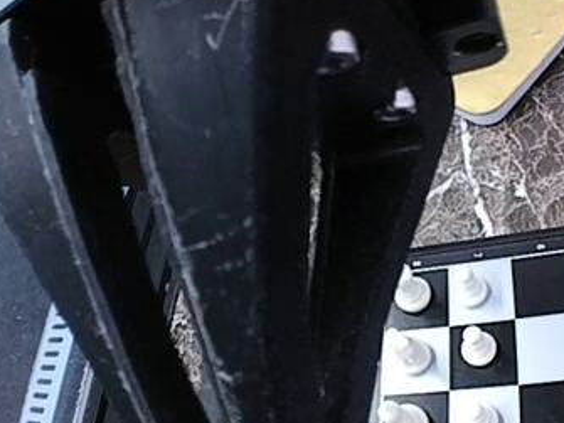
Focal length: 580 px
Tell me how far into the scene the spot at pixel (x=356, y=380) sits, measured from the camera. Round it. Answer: 8 centimeters.
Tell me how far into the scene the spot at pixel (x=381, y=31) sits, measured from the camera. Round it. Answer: 8 centimeters.
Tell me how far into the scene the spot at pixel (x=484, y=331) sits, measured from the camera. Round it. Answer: 25 centimeters.
